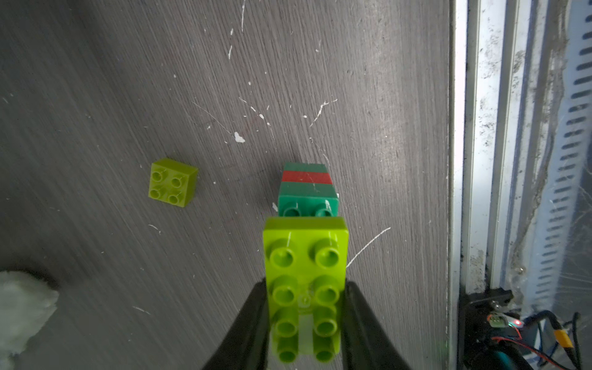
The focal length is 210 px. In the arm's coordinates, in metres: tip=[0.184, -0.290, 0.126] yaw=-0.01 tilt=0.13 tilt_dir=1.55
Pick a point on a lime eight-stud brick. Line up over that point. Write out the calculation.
Lime eight-stud brick: pixel (306, 288)
Where the gripper would land: (301, 295)
Error right in the image ≈ 0.002 m
Error up in the image ≈ 0.018 m
Image right, in the arm's axes = (cos(yaw), sin(yaw)) = (cos(-0.01), sin(-0.01)) = (1.000, -0.010)
Image up, in the arm's axes = (-sin(yaw), cos(yaw)) = (0.010, 1.000)
Move = error right × image right + error up × image up = 0.002 × (1.000, -0.010) + 0.018 × (0.010, 1.000) = (0.002, 0.018) m
Goal = tip + move = (0.184, -0.290) + (0.002, 0.018) = (0.186, -0.272) m
Distance to move = √(0.002² + 0.018²) = 0.018 m
Lined up before moving (within 0.02 m)? 0.018 < 0.02, so yes
